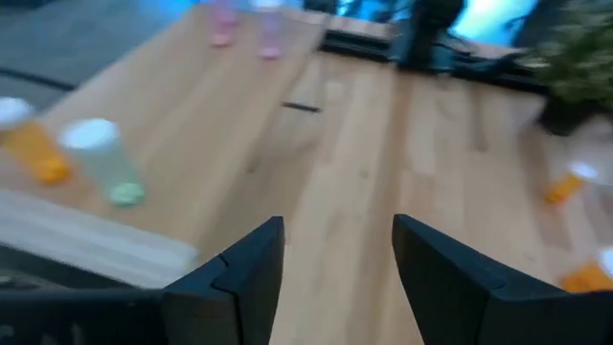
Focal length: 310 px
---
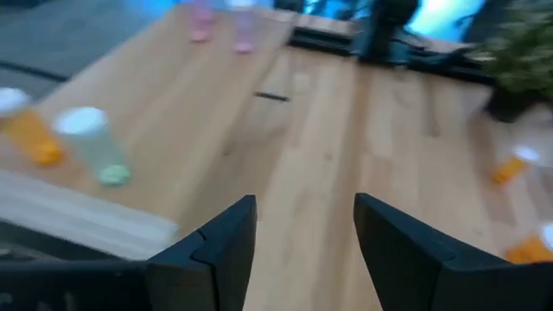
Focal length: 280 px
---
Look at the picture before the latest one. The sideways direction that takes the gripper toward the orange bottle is left.
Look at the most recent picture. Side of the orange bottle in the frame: left.
